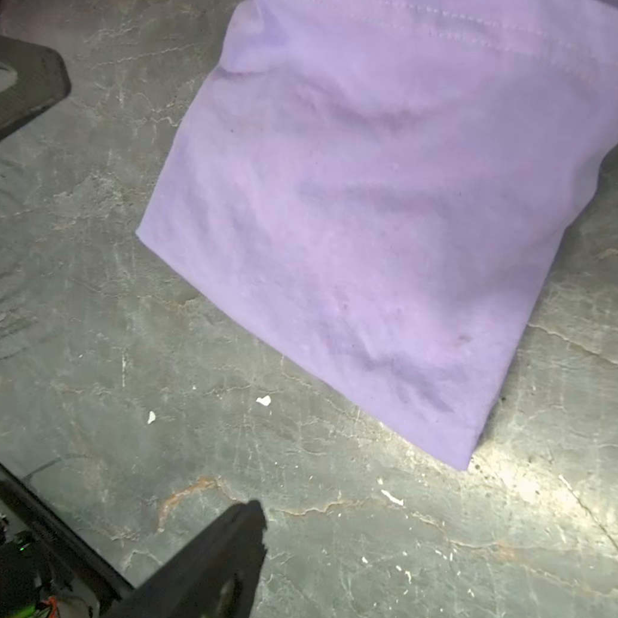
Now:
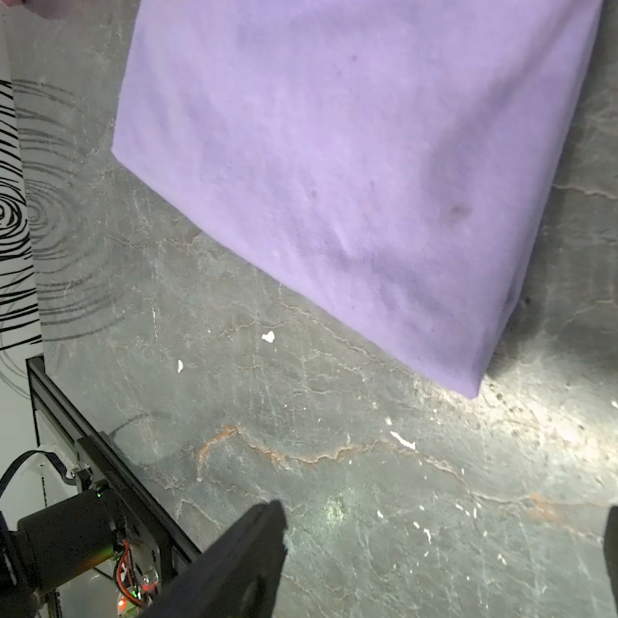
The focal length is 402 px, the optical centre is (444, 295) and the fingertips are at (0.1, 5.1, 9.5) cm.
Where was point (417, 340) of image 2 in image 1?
[423, 426]
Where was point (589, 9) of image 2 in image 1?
[560, 234]
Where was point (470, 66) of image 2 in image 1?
[483, 256]
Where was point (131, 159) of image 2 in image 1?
[158, 243]
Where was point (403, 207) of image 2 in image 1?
[423, 332]
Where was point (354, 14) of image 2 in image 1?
[399, 197]
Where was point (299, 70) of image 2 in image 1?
[350, 223]
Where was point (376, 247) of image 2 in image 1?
[395, 354]
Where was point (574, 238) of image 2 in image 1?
[539, 361]
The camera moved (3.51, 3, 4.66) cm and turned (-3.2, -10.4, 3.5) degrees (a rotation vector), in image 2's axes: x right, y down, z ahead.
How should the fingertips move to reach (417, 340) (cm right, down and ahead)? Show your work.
Same point in image 1: (423, 426)
Lens distortion: small
Without the rotation = (423, 426) rotated by (3.2, 10.4, -3.5) degrees = (503, 401)
Parallax in x = 503 - 417 = 86 px
Pixels from centre = 503 - 444 = 59 px
Depth = (focal length · move right - pixels from centre · move ahead) / parallax = (402 · 3.51 - 59 · 4.66) / 86 = (1411.02 - 274.94) / 86 = 1136.08 / 86 = 13.2 cm
Right of the camera = (x - centre x) · depth / focal length = (417 - 444) · 13.2 / 402 = -0.9 cm
Down from the camera = (y - centre y) · depth / focal length = (340 - 295) · 13.2 / 402 = 1.5 cm
Offset = (right, down, depth) - fingertips = (-0.9, 1.5, 13.2) - (0.1, 5.1, 9.5) = (-1.0, -3.6, 3.7) cm
Between the fingers? no
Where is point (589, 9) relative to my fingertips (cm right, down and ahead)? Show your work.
Same point in image 1: (560, 234)
Lens distortion: small
Without the rotation = (560, 234) rotated by (3.2, 10.4, -3.5) degrees = (641, 195)
Parallax in y = 195 - 9 = 186 px
Pixels from centre = 195 - 295 = -100 px
Depth = (focal length · move down - pixels from centre · move ahead) / parallax = (402 · 3 - (-100) · 4.66) / 186 = (1206 - (-466)) / 186 = 1672 / 186 = 9.0 cm
Right of the camera ≈ 3.3 cm
Down from the camera ≈ -6.0 cm
Offset = (right, down, depth) - fingertips = (3.3, -6.0, 9.0) - (0.1, 5.1, 9.5) = (3.2, -11.1, -0.5) cm
Between the fingers? no
